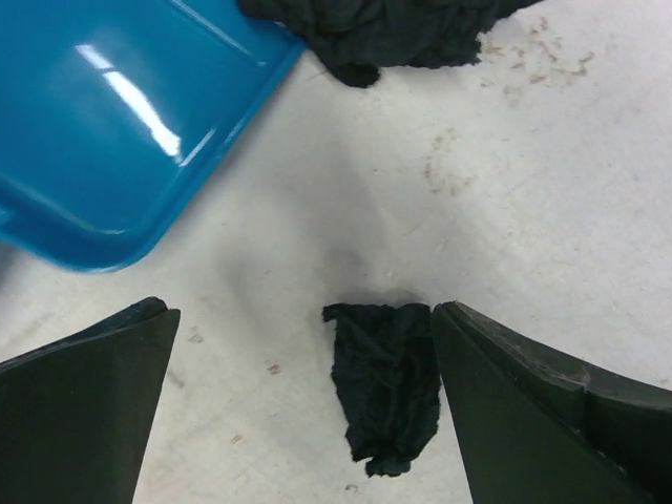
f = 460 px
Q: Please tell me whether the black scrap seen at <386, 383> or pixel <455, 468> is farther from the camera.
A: Pixel <455, 468> is the farther one.
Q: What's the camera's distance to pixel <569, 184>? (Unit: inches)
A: The camera is 7.1 in from pixel <569, 184>.
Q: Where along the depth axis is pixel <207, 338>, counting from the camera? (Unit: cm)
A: Depth: 19.4 cm.
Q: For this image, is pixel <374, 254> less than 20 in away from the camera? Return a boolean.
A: true
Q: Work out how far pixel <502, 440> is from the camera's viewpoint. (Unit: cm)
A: That's 9.8 cm.
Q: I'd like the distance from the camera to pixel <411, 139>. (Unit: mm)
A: It's 170 mm away.
